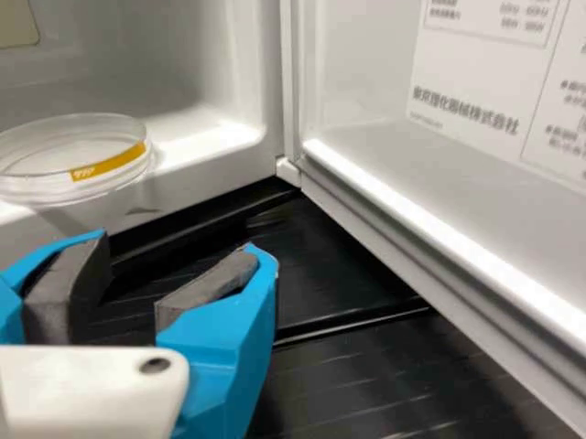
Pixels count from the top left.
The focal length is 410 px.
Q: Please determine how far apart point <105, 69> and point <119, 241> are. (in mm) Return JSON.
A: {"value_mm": 286}
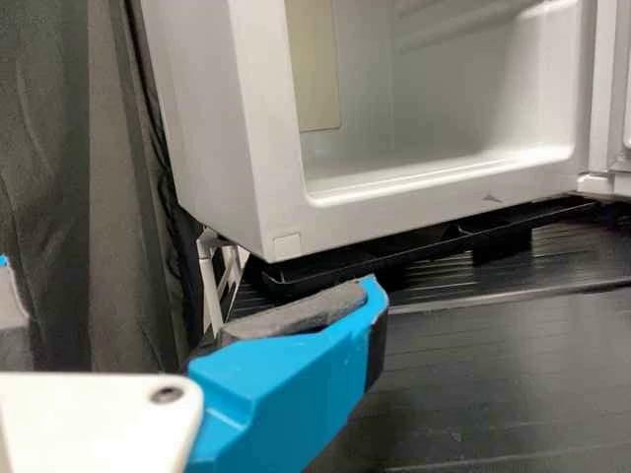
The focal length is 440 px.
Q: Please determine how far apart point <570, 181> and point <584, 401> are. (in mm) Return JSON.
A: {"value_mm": 312}
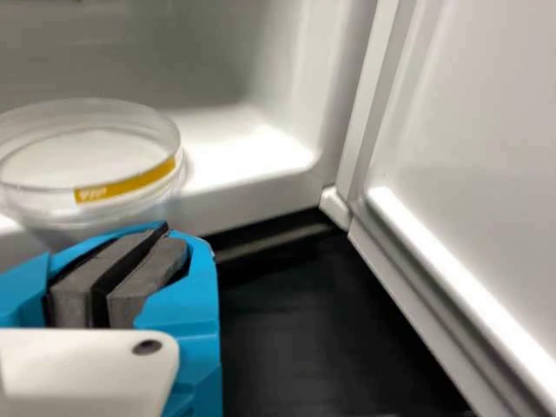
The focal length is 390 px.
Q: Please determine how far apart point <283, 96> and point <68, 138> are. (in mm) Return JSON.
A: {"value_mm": 141}
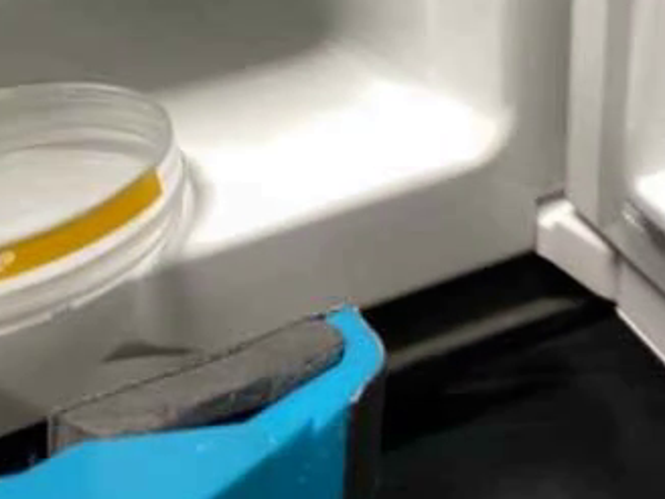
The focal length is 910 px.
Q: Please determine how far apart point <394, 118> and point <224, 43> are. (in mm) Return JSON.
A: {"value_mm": 101}
